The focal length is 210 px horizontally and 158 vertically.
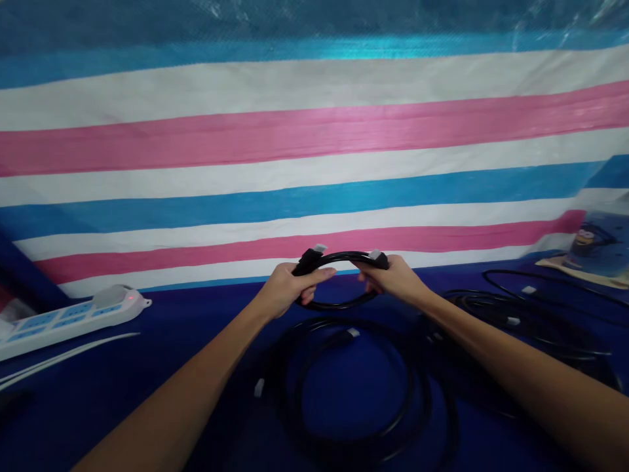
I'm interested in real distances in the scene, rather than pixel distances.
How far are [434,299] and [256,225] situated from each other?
31.7cm

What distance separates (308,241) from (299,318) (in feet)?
0.64

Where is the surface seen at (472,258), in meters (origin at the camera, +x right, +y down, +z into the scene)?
(0.333, 0.062, 0.434)

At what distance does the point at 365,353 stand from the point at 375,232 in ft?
0.86

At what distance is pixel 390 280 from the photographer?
0.26 m

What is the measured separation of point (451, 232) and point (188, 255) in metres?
0.54

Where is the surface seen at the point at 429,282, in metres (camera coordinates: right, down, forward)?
(0.272, 0.144, 0.488)

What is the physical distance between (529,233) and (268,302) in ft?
1.74

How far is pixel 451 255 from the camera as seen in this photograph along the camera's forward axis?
43.2cm

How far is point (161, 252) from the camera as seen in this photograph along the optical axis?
1.392 feet

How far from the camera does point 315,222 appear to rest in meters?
0.40

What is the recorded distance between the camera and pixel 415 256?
0.43 meters

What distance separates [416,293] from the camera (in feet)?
0.82

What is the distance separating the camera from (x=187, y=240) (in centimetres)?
40.0

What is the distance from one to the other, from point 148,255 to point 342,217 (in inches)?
16.08

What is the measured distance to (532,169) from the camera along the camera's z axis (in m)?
0.34

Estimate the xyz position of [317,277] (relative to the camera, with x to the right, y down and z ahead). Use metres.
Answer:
(0.004, 0.065, 0.248)

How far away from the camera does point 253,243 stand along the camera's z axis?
42.3 centimetres
